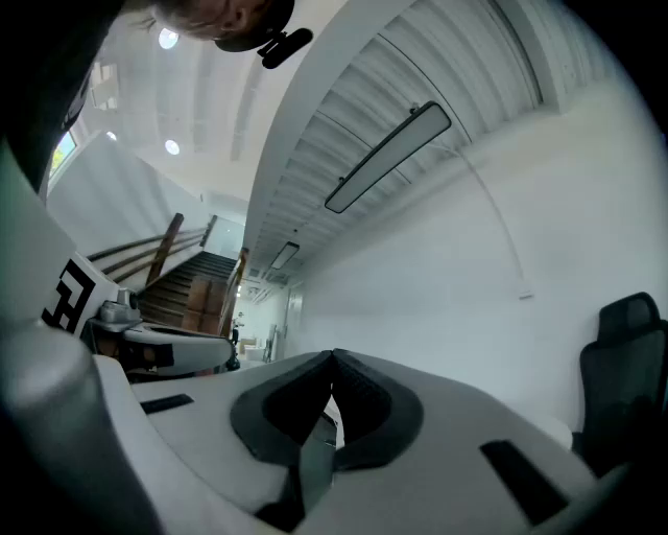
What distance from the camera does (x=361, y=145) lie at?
4.121 feet

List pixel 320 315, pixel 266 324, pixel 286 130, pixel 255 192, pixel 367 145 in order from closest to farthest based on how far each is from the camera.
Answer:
pixel 286 130 < pixel 367 145 < pixel 255 192 < pixel 320 315 < pixel 266 324

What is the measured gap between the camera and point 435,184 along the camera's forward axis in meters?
1.265

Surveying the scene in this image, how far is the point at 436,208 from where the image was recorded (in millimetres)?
1210

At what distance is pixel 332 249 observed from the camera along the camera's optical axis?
8.891 ft

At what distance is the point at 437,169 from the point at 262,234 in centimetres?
287.1

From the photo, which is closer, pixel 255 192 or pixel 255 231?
pixel 255 192

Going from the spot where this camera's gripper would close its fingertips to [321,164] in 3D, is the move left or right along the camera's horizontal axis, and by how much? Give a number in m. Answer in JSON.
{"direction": "left", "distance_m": 0.124}

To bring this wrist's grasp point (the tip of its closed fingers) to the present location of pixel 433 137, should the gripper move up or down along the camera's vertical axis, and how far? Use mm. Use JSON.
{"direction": "up", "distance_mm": 953}

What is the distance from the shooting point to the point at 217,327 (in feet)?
1.929

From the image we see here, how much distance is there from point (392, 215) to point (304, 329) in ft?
7.541

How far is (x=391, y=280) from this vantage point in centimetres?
143.1

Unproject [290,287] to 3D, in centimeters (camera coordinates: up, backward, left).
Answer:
(-50.2, -411.9, 117.7)

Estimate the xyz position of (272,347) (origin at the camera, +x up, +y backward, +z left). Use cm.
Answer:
(-202.7, -366.9, 159.2)

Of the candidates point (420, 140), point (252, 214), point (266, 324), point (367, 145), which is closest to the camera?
point (420, 140)

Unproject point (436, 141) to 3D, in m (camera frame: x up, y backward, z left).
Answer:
(1.189, -1.060, -0.954)

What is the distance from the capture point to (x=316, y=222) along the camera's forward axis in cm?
239.4

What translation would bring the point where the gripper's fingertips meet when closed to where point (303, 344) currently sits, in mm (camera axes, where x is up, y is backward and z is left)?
(-1232, -2402, 526)

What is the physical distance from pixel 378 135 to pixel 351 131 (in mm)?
250

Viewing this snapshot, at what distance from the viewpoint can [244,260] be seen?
271.5cm

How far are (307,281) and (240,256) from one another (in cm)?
139.1

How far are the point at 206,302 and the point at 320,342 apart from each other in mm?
1800

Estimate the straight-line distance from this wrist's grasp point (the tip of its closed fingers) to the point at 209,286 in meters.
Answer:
0.761

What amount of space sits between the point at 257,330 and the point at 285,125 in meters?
5.107

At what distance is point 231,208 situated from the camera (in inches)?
135.52

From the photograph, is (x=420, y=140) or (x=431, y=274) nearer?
(x=420, y=140)

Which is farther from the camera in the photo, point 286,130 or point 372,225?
point 372,225
